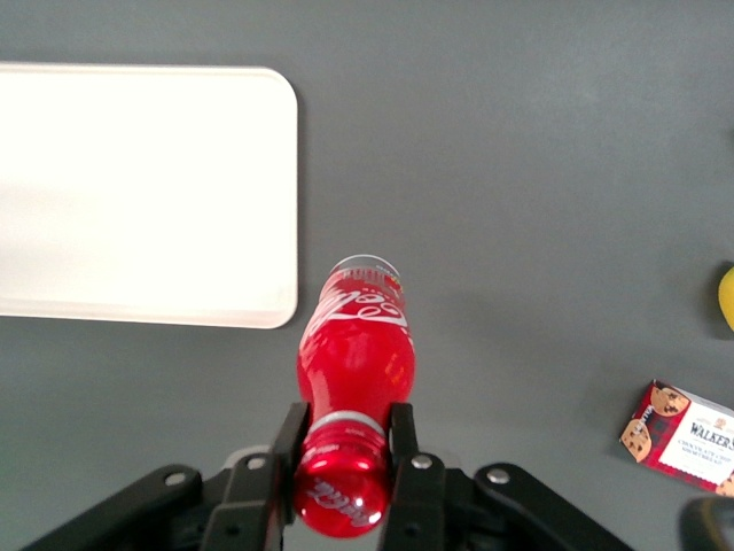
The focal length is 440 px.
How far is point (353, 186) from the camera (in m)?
0.463
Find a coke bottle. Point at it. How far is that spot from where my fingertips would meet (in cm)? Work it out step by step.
Where the fingertips would meet: pixel (344, 428), depth ~ 15.5 cm
Coke bottle: pixel (356, 364), depth ~ 16.6 cm
Forward = object depth - fingertip depth = 16.6 - 15.5 = 1.1 cm
Right of the fingertips ~ 0.4 cm
Down from the fingertips ~ -2.0 cm
Distance = sqrt(forward**2 + right**2 + down**2) = sqrt(1.1**2 + 0.4**2 + (-2.0)**2) = 2.3 cm
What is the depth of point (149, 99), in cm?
45.5
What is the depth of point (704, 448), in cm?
45.4
